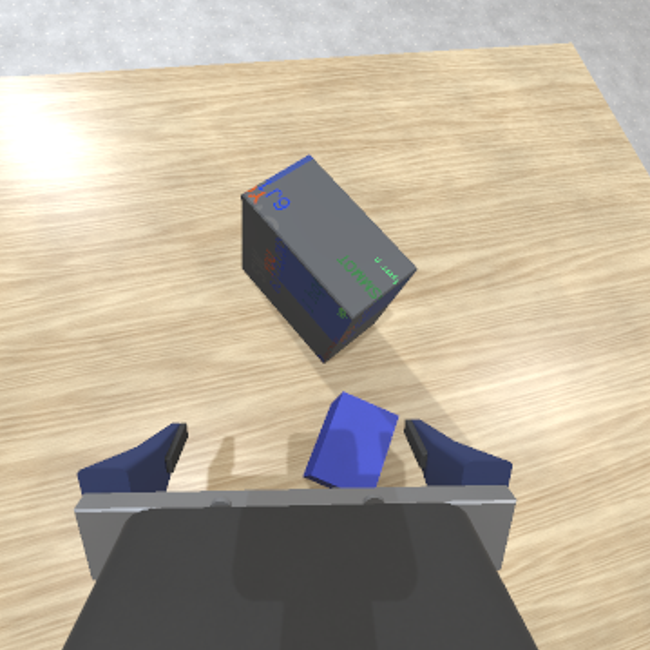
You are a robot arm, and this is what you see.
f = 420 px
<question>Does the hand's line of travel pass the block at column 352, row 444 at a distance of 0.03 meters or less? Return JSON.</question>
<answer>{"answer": false}</answer>
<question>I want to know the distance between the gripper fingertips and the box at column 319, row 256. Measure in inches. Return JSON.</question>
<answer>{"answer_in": 3.3}</answer>
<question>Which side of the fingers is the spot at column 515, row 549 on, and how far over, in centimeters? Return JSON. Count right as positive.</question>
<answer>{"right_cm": 12.0}</answer>
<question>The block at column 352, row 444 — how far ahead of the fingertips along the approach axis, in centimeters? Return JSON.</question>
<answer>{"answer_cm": 5.1}</answer>
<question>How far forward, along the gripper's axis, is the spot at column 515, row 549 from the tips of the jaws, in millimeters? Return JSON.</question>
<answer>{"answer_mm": 49}</answer>
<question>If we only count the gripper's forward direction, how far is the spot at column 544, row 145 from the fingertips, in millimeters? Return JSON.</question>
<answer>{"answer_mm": 240}</answer>
